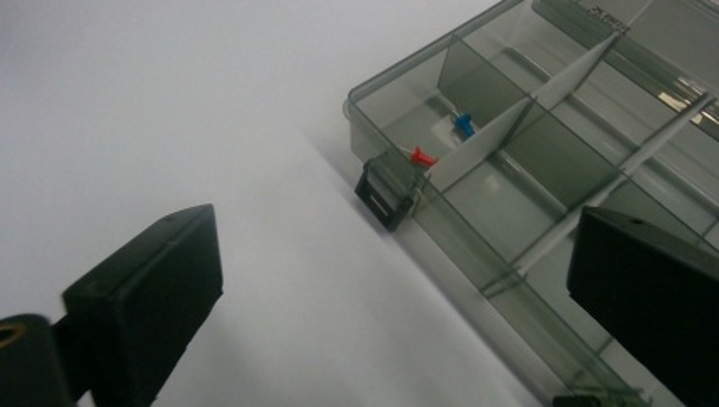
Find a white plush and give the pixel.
no white plush in this image

Can you see a blue pushpin?
yes

From the camera's viewpoint, is the surface at (x=533, y=146) closer in than the surface at (x=275, y=66)?
yes

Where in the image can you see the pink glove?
no pink glove visible

